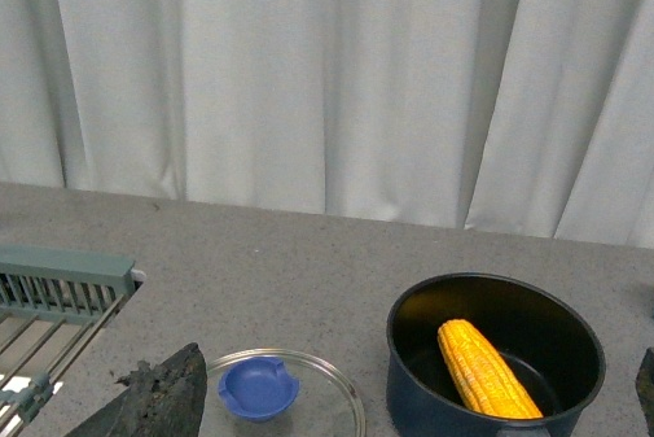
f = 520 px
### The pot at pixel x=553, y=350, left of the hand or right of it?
Right

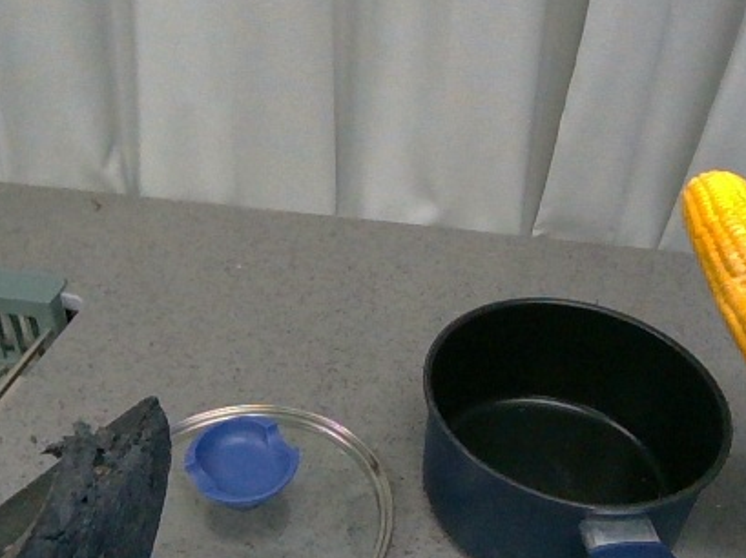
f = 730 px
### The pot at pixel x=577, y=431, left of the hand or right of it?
Right

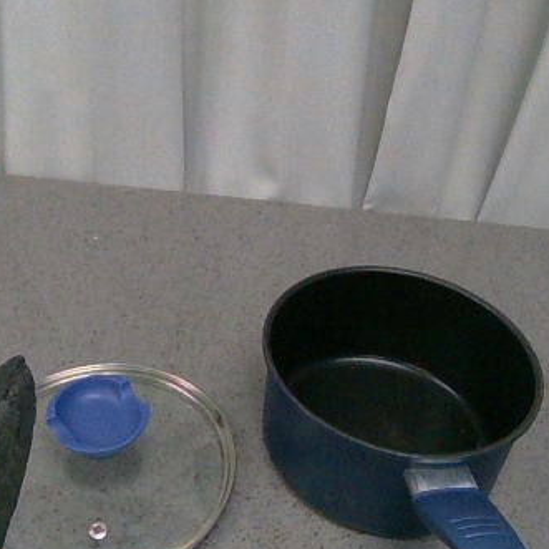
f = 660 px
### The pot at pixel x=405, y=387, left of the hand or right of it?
Right

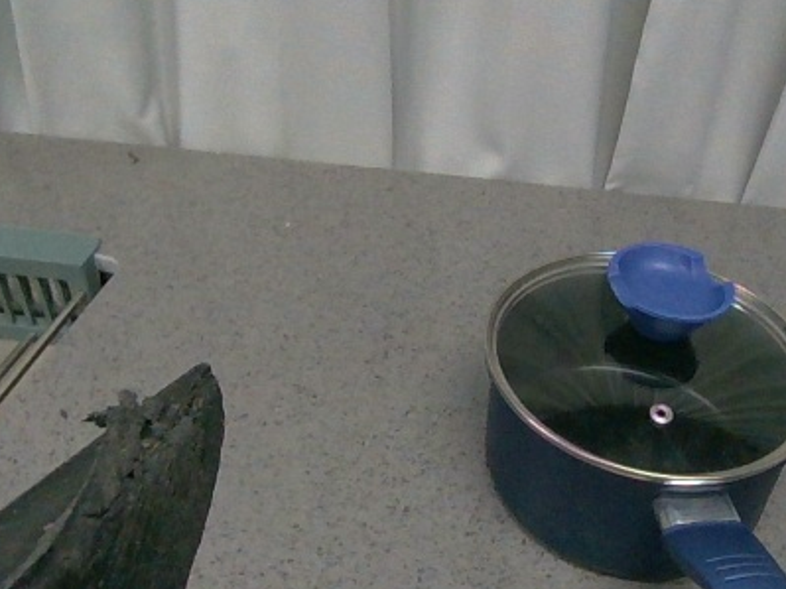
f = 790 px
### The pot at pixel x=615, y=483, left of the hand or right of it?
Right

